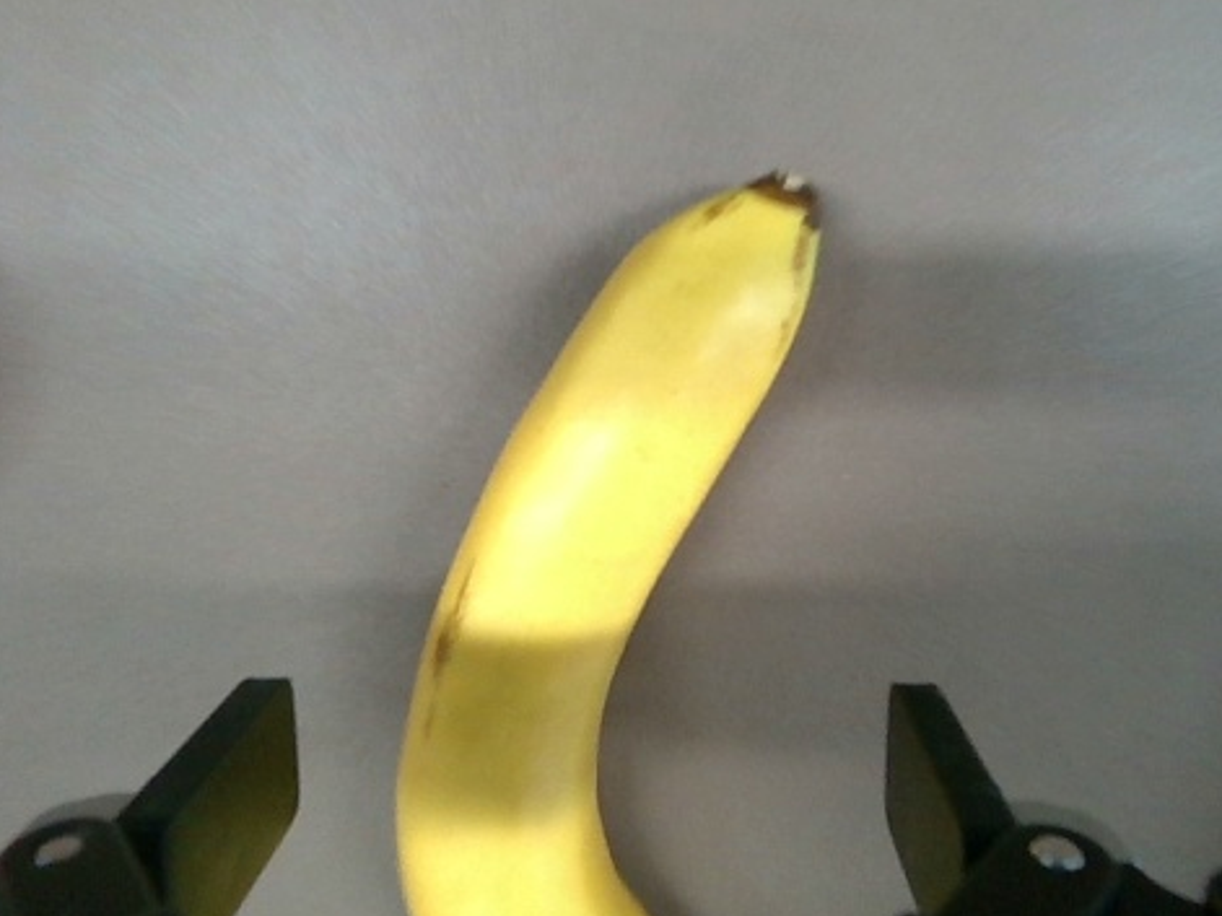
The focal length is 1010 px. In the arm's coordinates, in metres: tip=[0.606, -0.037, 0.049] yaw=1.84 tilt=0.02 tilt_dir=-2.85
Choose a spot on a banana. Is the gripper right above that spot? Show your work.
Banana: pixel (613, 455)
Going straight down, the gripper lands at: (597, 699)
Gap right in the picture ≈ 0.004 m
Gap up in the picture ≈ 0.046 m
Picture right, in the arm's axes = (cos(yaw), sin(yaw)) = (cos(1.84), sin(1.84)) = (-0.266, 0.964)
Picture up, in the arm's axes = (-sin(yaw), cos(yaw)) = (-0.964, -0.266)
Move = gap right × picture right + gap up × picture up = 0.004 × (-0.266, 0.964) + 0.046 × (-0.964, -0.266) = (-0.045, -0.008) m
New position = tip + move = (0.606, -0.037) + (-0.045, -0.008) = (0.561, -0.045) m
Length of the move = √((-0.045)² + (-0.008)²) = 0.046 m
Lined up (within 0.02 m)? 0.046 ≥ 0.02, so no
